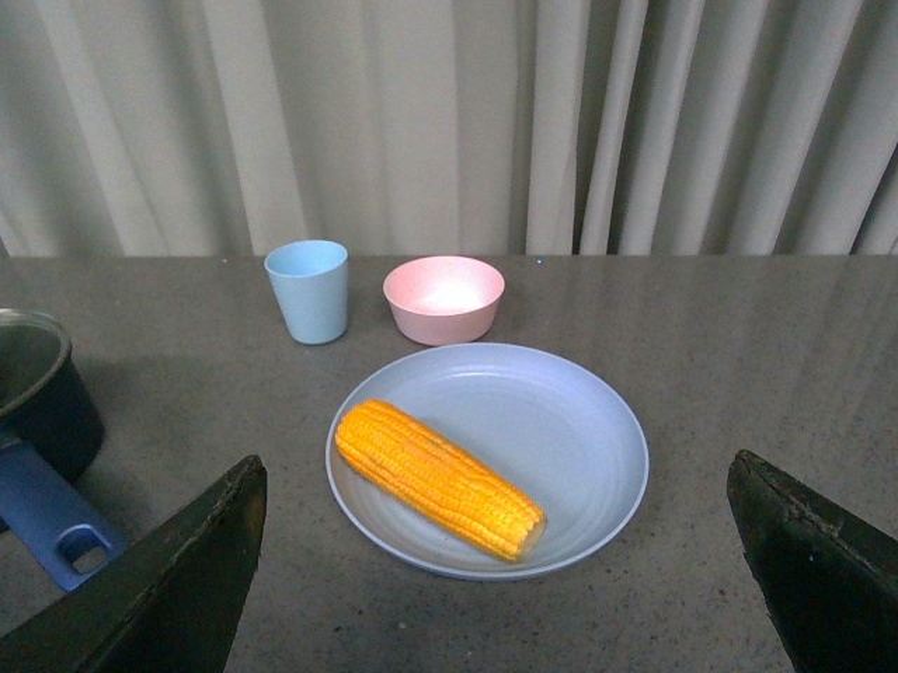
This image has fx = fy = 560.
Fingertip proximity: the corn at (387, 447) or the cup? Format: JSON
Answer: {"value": "corn"}
